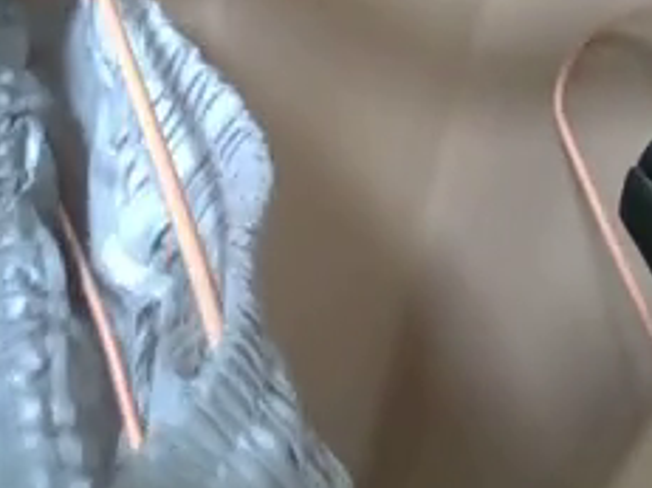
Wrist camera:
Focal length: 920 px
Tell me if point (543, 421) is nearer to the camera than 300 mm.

no

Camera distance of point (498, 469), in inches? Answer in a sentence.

The range from the camera to point (498, 469) is 23.1 in.

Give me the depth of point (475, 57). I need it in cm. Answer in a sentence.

From where the picture was taken, point (475, 57) is about 43.2 cm away.

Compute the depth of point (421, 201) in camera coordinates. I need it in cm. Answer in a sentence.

The estimated depth of point (421, 201) from the camera is 48.5 cm.

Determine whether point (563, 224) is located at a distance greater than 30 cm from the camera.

yes

